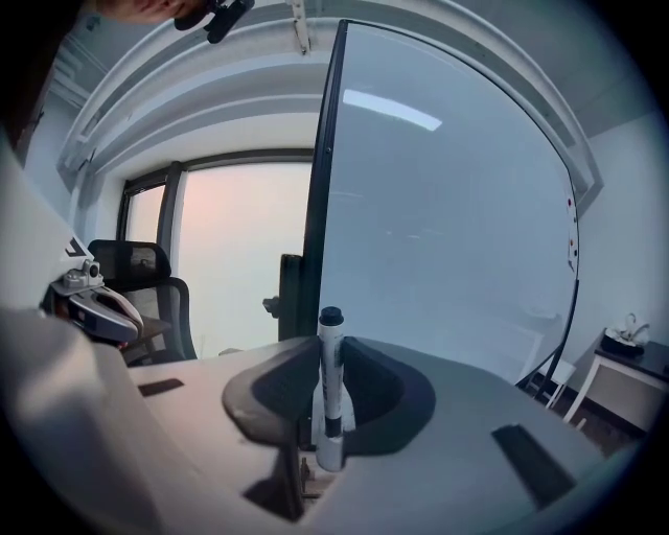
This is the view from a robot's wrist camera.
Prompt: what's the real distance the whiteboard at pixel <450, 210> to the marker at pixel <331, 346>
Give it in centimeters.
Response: Around 19.9 cm

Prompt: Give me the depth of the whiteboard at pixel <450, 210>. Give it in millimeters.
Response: Around 165 mm

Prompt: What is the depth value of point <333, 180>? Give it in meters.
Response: Around 0.154 m

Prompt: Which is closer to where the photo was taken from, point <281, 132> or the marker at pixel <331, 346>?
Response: The marker at pixel <331, 346>

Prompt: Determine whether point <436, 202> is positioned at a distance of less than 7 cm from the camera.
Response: No

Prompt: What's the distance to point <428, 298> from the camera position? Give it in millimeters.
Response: Around 169 mm

